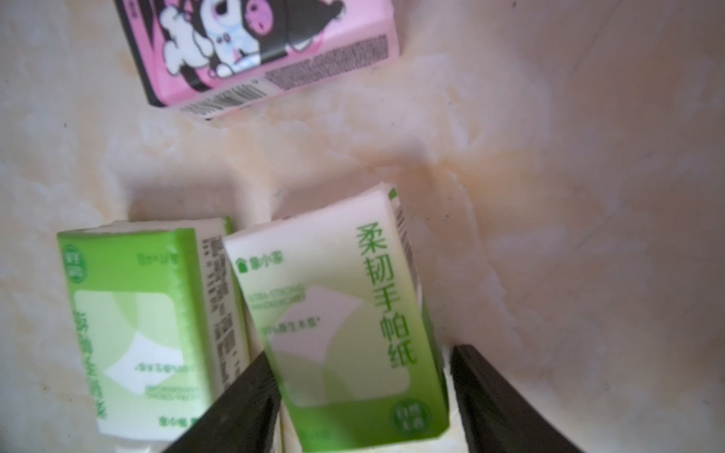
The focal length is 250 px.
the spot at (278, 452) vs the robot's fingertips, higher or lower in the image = lower
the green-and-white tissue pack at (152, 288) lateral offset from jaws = left 6.7 centimeters
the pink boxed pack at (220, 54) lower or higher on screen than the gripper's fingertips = higher
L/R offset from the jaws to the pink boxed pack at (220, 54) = left 3.9 centimeters
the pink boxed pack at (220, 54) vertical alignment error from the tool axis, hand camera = up 9.5 centimeters
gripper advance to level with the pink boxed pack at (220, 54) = 1.7 centimeters
